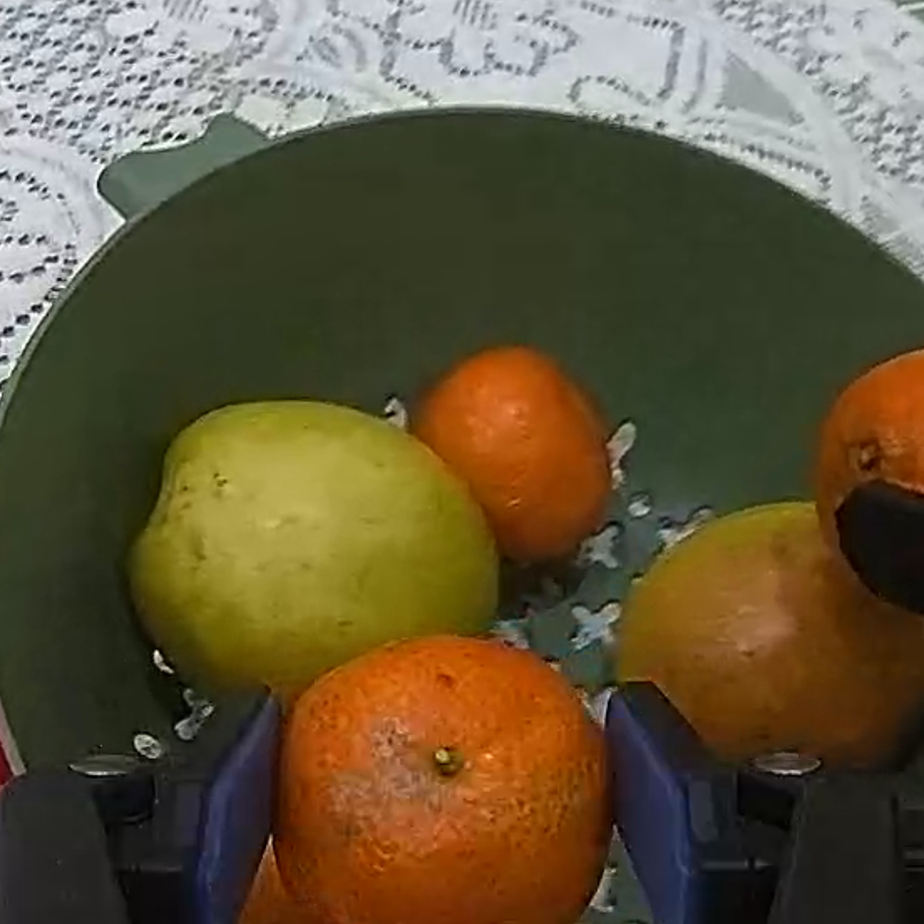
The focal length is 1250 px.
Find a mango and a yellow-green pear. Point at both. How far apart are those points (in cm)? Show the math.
Mango: at (764, 628), depth ≈ 22.1 cm
Yellow-green pear: at (305, 543), depth ≈ 21.4 cm
Gap in the image plane ≈ 8.4 cm
Depth gap = 22.1 - 21.4 = 0.7 cm
Distance = √(gap in the image plane² + depth gap²) = √(8.4² + 0.7²) = 8.4 cm
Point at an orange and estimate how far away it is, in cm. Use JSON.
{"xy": [441, 799], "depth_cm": 13.1}
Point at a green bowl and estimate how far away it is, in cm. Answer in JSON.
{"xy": [382, 236], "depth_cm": 25.5}
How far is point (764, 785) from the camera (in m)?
0.110
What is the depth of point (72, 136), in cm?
34.4
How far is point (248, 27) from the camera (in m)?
0.385
